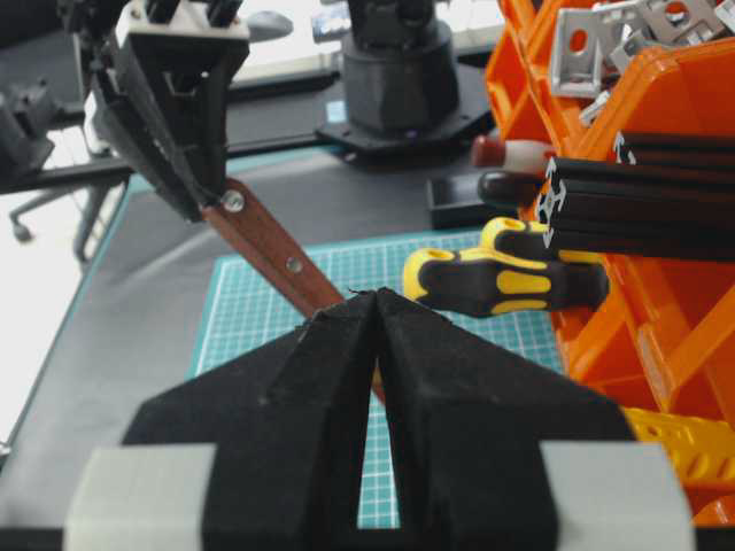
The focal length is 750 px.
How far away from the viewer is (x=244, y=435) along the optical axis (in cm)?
7.3

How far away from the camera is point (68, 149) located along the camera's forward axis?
866mm

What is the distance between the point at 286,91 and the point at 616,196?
75.0cm

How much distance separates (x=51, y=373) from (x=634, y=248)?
501 millimetres

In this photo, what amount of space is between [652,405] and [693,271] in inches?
3.88

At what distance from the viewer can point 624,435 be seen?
0.235 feet

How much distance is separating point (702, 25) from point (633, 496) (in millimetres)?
250

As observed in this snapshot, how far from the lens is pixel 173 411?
7.8cm

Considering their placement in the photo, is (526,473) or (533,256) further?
(533,256)

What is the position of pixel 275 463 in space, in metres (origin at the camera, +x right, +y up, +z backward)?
(-0.008, -0.016, -0.069)

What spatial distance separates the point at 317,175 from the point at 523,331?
294 mm

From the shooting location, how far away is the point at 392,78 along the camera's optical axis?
71.1cm

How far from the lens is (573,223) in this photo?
20.8 cm

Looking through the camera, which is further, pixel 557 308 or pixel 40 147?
pixel 40 147

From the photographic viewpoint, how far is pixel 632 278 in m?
0.214

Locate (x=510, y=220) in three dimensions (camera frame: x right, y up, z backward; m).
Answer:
(0.070, 0.031, -0.352)

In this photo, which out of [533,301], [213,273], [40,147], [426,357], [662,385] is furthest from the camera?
[40,147]

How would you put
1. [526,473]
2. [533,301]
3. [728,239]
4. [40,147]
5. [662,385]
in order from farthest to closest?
1. [40,147]
2. [533,301]
3. [728,239]
4. [662,385]
5. [526,473]

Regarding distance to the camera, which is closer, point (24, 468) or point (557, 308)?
point (557, 308)

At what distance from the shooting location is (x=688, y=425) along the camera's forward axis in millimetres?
270

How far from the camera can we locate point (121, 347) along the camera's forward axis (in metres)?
0.596

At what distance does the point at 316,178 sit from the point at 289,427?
672 mm

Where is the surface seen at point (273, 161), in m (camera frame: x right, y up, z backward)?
(-0.092, 0.129, -0.770)
